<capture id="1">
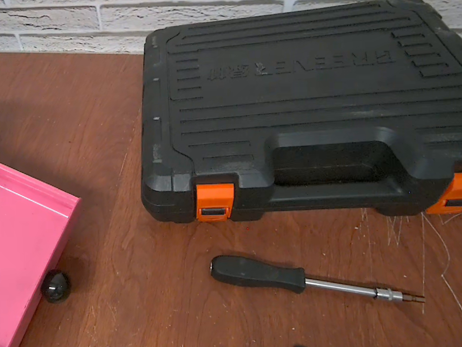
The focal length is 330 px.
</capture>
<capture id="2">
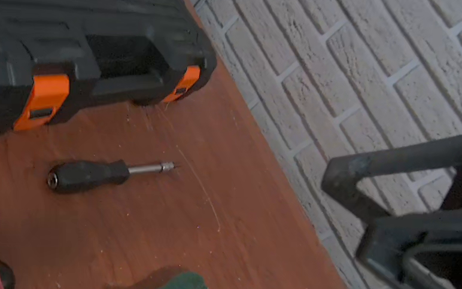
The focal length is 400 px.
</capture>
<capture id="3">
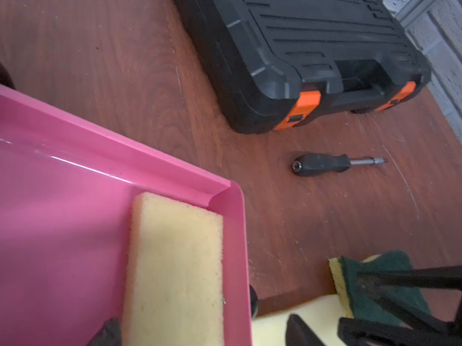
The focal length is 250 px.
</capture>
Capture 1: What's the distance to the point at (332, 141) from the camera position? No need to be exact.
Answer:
Depth: 37cm.
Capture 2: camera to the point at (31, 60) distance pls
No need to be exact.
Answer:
It's 29cm away.
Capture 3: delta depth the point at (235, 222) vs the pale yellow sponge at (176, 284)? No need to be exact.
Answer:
by 3cm
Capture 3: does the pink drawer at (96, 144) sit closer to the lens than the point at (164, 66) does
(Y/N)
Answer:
Y
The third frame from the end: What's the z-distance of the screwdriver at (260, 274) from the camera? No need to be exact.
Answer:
34cm from the camera.
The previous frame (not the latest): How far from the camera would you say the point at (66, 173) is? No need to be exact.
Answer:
Maybe 33cm.
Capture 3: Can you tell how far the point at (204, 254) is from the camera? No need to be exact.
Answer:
Approximately 18cm.
